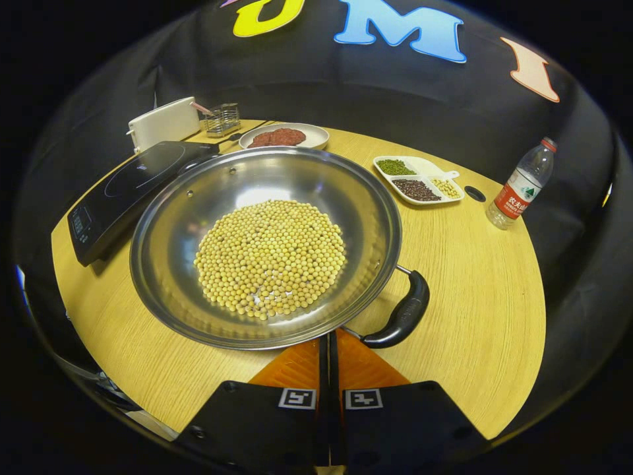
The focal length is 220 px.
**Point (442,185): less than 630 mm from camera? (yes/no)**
yes

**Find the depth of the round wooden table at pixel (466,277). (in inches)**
8.8 in

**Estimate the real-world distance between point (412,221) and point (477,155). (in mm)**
408 mm

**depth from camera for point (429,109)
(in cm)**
40.6 cm

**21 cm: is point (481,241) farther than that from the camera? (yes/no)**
yes

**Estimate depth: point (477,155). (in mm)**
428 mm

